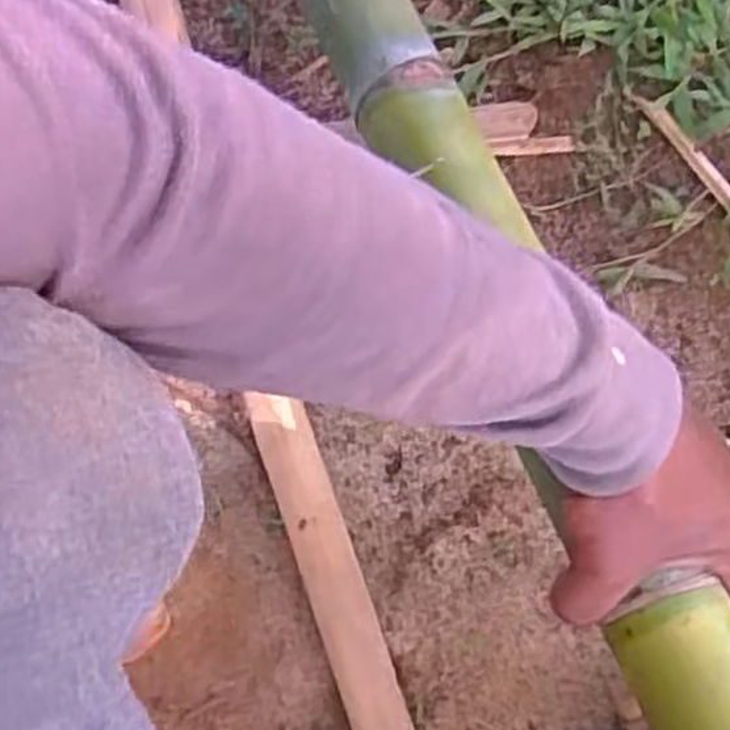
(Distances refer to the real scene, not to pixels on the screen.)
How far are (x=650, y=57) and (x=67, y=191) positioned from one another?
0.54 meters

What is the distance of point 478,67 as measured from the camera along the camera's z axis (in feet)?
2.23

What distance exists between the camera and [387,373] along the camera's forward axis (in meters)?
0.33

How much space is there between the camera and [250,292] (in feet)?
0.98

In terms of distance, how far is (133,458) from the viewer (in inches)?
9.60

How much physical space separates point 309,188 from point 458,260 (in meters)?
0.06

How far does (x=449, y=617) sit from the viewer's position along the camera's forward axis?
0.58 m

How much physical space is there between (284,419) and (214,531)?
7.8cm

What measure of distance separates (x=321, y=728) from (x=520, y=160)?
0.38 meters

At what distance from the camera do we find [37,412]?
0.23 metres

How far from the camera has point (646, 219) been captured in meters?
0.65

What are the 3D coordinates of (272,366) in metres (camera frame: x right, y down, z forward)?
(-0.030, 0.000, 0.325)

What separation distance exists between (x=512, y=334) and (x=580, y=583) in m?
0.13

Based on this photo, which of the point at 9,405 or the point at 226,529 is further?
the point at 226,529

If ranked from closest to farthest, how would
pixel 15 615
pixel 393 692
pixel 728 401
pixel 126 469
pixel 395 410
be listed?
pixel 15 615 → pixel 126 469 → pixel 395 410 → pixel 393 692 → pixel 728 401

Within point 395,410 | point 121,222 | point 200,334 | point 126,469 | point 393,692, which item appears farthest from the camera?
point 393,692

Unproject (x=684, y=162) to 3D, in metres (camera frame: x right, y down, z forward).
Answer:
(0.215, -0.136, 0.656)

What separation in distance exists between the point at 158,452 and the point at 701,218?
1.618ft

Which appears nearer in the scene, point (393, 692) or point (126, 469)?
point (126, 469)

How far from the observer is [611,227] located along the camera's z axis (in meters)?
0.65

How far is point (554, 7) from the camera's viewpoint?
2.205 ft

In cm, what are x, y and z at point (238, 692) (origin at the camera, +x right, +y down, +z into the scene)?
(-7.0, 18.1, 57.1)
